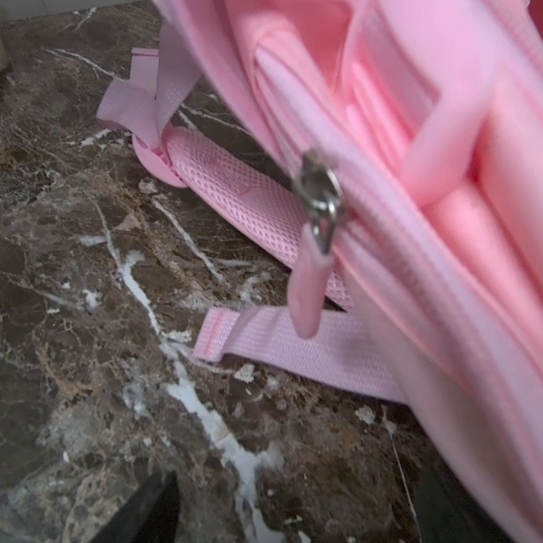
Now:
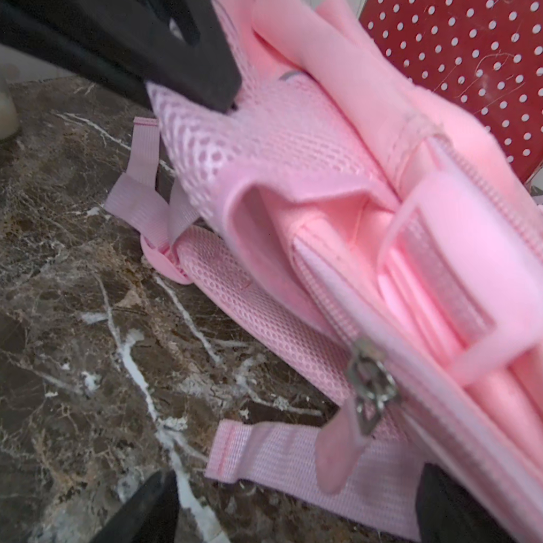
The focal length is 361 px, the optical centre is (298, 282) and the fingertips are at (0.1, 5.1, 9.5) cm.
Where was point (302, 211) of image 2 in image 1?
[269, 16]
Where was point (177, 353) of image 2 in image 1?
[179, 272]
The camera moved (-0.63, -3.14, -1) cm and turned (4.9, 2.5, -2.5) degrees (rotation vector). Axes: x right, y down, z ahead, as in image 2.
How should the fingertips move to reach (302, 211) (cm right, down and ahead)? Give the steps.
Match in image 1: (269, 16)
Lens distortion: small
Without the rotation = (269, 16) rotated by (-4.9, -2.5, 2.5) degrees = (266, 59)
Disparity in y = 59 − 211 = -152 px
Pixels from centre = 59 − 282 = -223 px
Depth = (focal length × move down − pixels from centre × move ahead) / disparity = (361 × (-3.14) − (-223) × (-1)) / (-152) = (-1133.54 − 223) / (-152) = -1356.54 / (-152) = 8.9 cm
Right of the camera = (x − centre x) × depth / focal length = (302 − 298) × 8.9 / 361 = 0.1 cm
Down from the camera = (y − centre y) × depth / focal length = (211 − 282) × 8.9 / 361 = -1.8 cm
From the fingertips = (right, down, depth) − fingertips = (0.1, -1.8, 8.9) − (0.1, 5.1, 9.5) = (0.0, -6.9, -0.6) cm
If I closed now, would that point be between the fingertips? no
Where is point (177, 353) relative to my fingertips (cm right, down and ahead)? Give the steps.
Match in image 1: (179, 272)
Lens distortion: small, but non-square pixels can throw off triangulation
Estimated depth ≈ 22.1 cm
Right of the camera ≈ -7.4 cm
Down from the camera ≈ 4.0 cm
From the fingertips = (right, down, depth) − fingertips = (-7.4, 4.0, 22.1) − (0.1, 5.1, 9.5) = (-7.5, -1.1, 12.6) cm
If I closed now, would that point be between the fingertips? no
